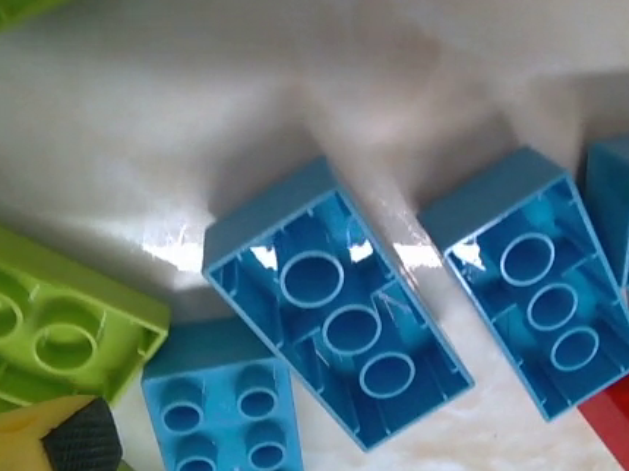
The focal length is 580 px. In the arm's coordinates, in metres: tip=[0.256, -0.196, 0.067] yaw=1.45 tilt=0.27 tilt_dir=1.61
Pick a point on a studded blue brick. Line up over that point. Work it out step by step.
Studded blue brick: pixel (227, 455)
Where the gripper would land: (338, 317)
Error right in the picture ≈ -0.027 m
Error up in the picture ≈ -0.037 m
Picture right, in the arm's axes = (cos(yaw), sin(yaw)) = (cos(1.45), sin(1.45)) = (0.121, 0.993)
Picture up, in the arm's axes = (-sin(yaw), cos(yaw)) = (-0.993, 0.121)
Move = error right × picture right + error up × picture up = -0.027 × (0.121, 0.993) + (-0.037) × (-0.993, 0.121) = (0.033, -0.031) m
Target = tip + move = (0.256, -0.196) + (0.033, -0.031) = (0.289, -0.227) m
Length of the move = √(0.033² + (-0.031)²) = 0.045 m
Lined up before the move (within 0.02 m)? 0.045 ≥ 0.02, so no
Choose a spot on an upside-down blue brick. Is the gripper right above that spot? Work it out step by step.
Upside-down blue brick: pixel (341, 328)
Where the gripper would land: (338, 317)
Error right in the picture ≈ 0.001 m
Error up in the picture ≈ -0.005 m
Picture right, in the arm's axes = (cos(yaw), sin(yaw)) = (cos(1.45), sin(1.45)) = (0.121, 0.993)
Picture up, in the arm's axes = (-sin(yaw), cos(yaw)) = (-0.993, 0.121)
Move = error right × picture right + error up × picture up = 0.001 × (0.121, 0.993) + (-0.005) × (-0.993, 0.121) = (0.005, 0.000) m
Target = tip + move = (0.256, -0.196) + (0.005, 0.000) = (0.261, -0.196) m
Length of the move = √(0.005² + 0.000²) = 0.005 m
Lined up (within 0.02 m)? 0.005 < 0.02, so yes
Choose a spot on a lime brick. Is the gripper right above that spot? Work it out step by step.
Lime brick: pixel (19, 307)
Where the gripper would land: (338, 317)
Error right in the picture ≈ -0.063 m
Error up in the picture ≈ 0.005 m
Picture right, in the arm's axes = (cos(yaw), sin(yaw)) = (cos(1.45), sin(1.45)) = (0.121, 0.993)
Picture up, in the arm's axes = (-sin(yaw), cos(yaw)) = (-0.993, 0.121)
Move = error right × picture right + error up × picture up = -0.063 × (0.121, 0.993) + 0.005 × (-0.993, 0.121) = (-0.013, -0.062) m
Target = tip + move = (0.256, -0.196) + (-0.013, -0.062) = (0.243, -0.258) m
Length of the move = √((-0.013)² + (-0.062)²) = 0.063 m
Lined up (within 0.02 m)? 0.063 ≥ 0.02, so no
